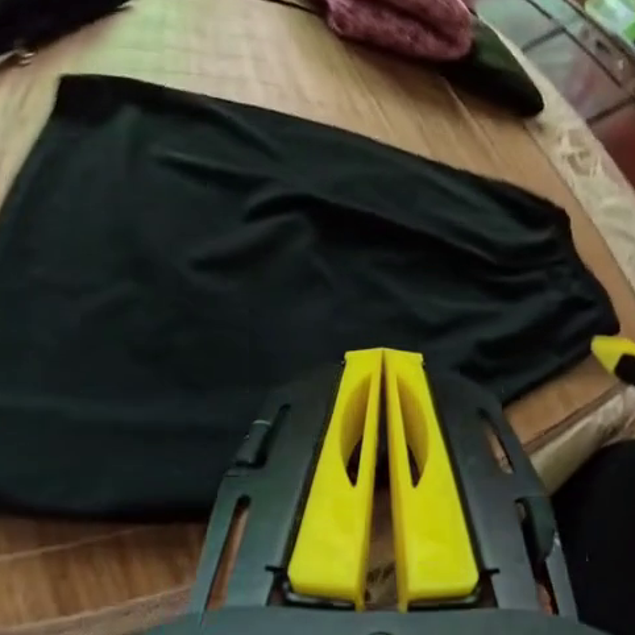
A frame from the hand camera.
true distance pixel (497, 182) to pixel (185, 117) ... 35 centimetres
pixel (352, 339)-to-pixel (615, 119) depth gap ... 43 centimetres
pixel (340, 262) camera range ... 27 centimetres
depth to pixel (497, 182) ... 41 centimetres
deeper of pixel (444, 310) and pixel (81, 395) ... pixel (444, 310)
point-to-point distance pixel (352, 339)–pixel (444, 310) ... 9 centimetres
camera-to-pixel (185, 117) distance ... 29 centimetres
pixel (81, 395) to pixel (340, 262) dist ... 19 centimetres
